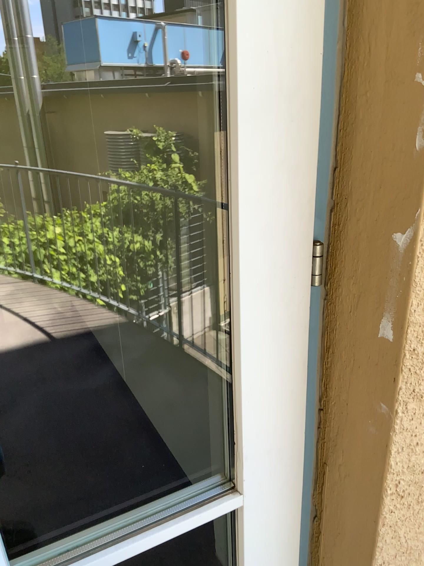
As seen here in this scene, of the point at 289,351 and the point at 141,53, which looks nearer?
the point at 289,351

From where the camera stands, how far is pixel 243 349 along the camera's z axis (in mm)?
690

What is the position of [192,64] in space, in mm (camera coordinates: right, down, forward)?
(-50, -562, 1250)

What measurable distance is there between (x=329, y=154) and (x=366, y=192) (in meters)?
0.08

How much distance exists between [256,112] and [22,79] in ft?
10.2

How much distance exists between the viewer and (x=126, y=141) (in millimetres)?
1894

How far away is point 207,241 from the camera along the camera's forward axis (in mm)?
1172

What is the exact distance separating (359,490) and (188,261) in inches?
37.6

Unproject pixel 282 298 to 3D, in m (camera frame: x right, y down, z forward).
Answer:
(0.11, 0.03, 0.69)

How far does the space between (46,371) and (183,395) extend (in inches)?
53.7

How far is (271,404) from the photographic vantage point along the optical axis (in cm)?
75

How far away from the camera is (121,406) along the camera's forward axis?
2.54 metres

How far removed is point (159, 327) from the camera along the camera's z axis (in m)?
1.98

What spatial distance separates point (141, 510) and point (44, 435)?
175 cm

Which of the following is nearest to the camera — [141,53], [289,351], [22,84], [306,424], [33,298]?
[289,351]

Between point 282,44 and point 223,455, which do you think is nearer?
point 282,44

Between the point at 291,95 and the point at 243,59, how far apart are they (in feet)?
0.25

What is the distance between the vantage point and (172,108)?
146 cm

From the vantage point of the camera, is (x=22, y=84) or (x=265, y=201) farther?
(x=22, y=84)

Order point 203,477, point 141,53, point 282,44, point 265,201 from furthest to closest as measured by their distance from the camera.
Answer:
point 203,477
point 141,53
point 265,201
point 282,44

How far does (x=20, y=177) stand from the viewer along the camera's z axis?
3355 mm

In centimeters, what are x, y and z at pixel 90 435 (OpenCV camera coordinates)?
(-59, 78, 232)

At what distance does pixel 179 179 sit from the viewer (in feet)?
4.89
